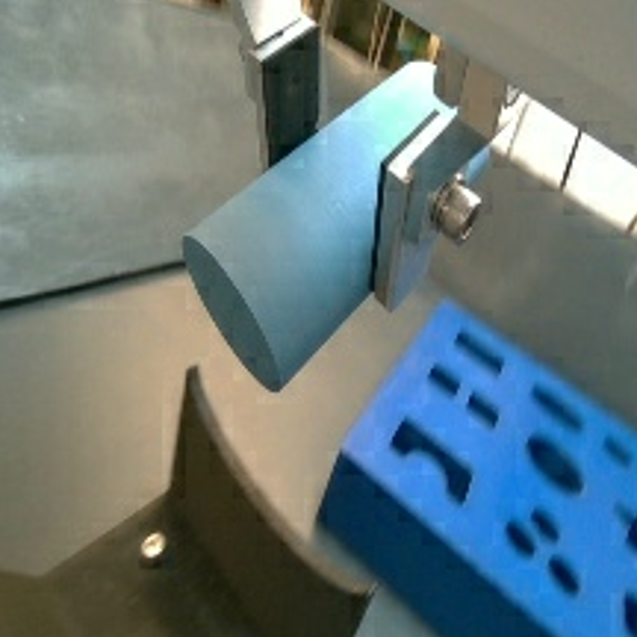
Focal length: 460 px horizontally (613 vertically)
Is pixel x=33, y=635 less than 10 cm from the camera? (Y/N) N.
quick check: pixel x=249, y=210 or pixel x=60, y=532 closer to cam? Of pixel x=249, y=210 and pixel x=60, y=532, nearest the camera position is pixel x=249, y=210.
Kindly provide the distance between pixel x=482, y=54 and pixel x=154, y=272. Straight-line distance, pixel x=482, y=54 to pixel x=154, y=272: 38.6 cm.
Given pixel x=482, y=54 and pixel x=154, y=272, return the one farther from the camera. Out of pixel x=482, y=54 and pixel x=154, y=272, the one further from the camera is pixel x=154, y=272.
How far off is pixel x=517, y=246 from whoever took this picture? From the lens, pixel x=517, y=246 is about 54.1 cm away.
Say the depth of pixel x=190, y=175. In camera coordinates, pixel x=190, y=175 has a depth of 45.4 cm.
